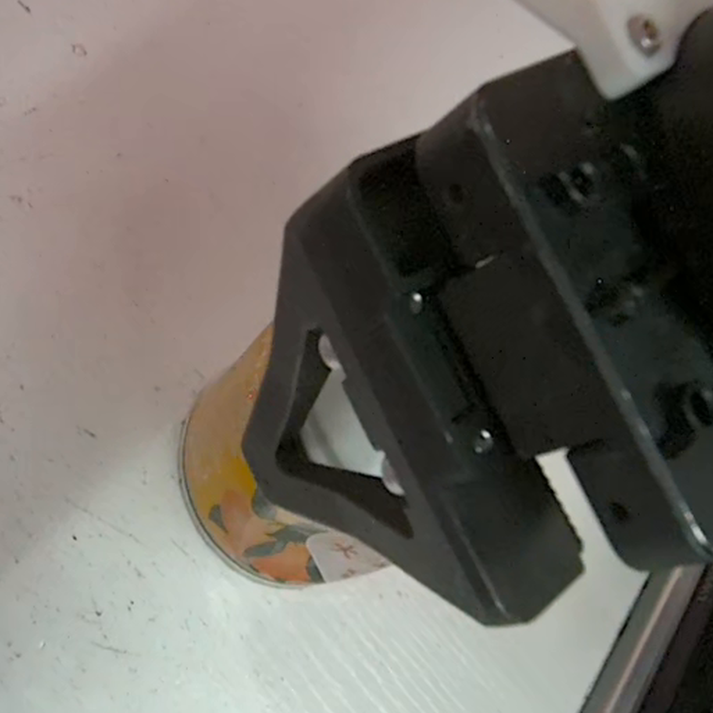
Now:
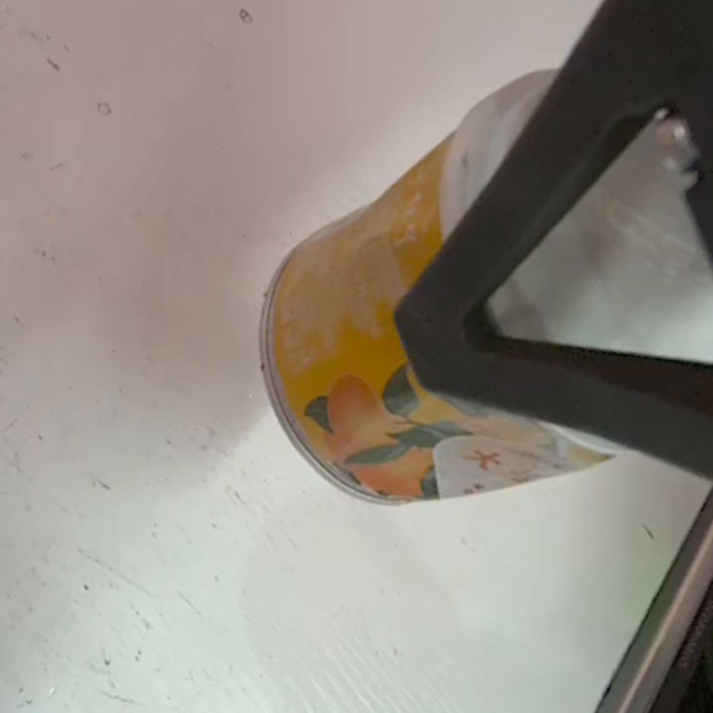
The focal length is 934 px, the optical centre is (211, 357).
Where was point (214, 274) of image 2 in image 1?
[199, 216]
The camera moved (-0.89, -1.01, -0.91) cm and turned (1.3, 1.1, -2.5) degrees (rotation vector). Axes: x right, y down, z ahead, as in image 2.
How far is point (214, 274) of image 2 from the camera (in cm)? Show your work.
Match in image 1: (199, 216)
Lens distortion: small, but non-square pixels can throw off triangulation
Depth by eye ≈ 30.2 cm
